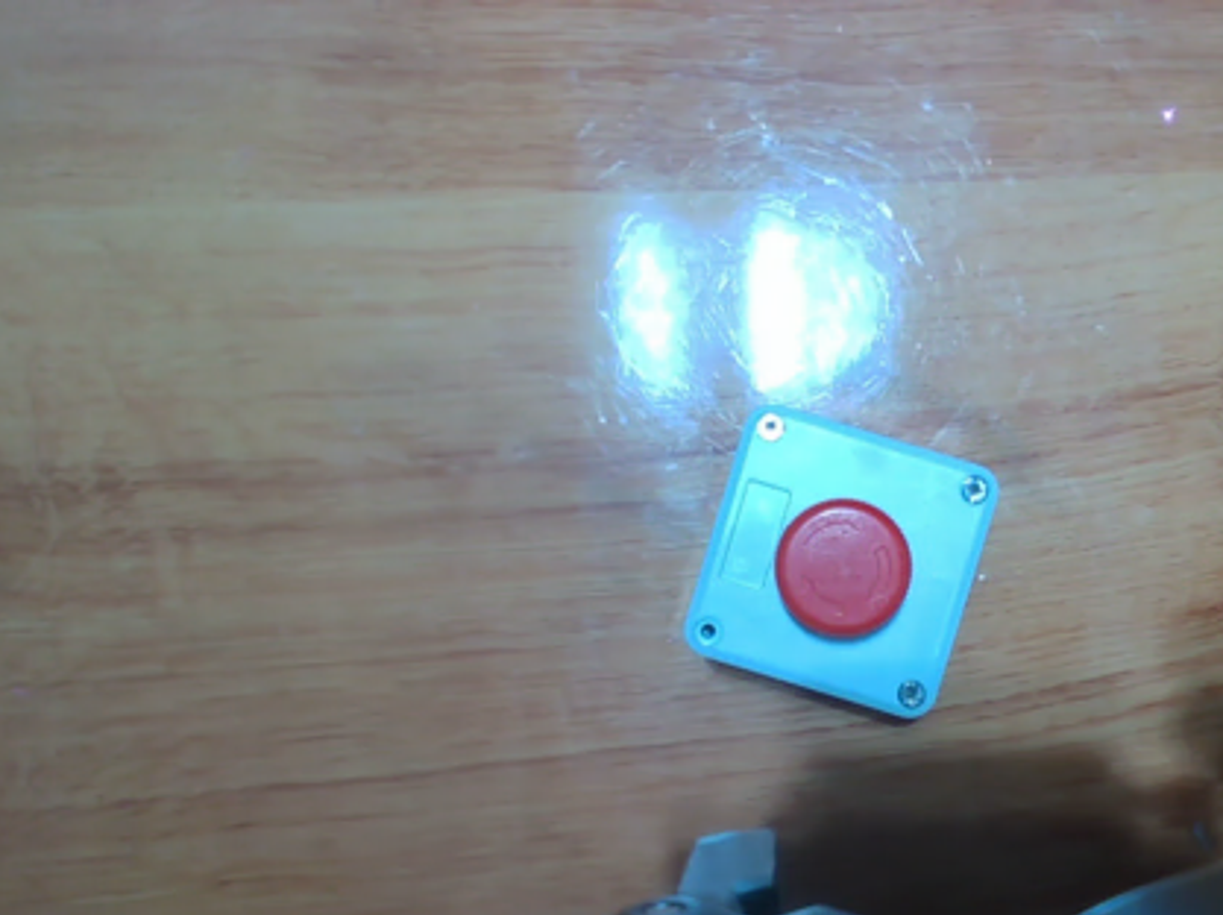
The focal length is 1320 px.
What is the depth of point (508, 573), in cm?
42.9
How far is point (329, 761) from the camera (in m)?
0.431
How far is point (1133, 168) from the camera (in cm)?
42.5
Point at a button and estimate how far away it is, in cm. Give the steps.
Location: (846, 567)
Edge pixels: (821, 634), (864, 503)
Size in pixels = √((864 − 821)² + (634 − 503)²) = 138 px
Physical size ≈ 3.6 cm
Depth = focal length × physical size ÷ size in pixels = 1320 × 3.6 ÷ 138 = 34.4 cm
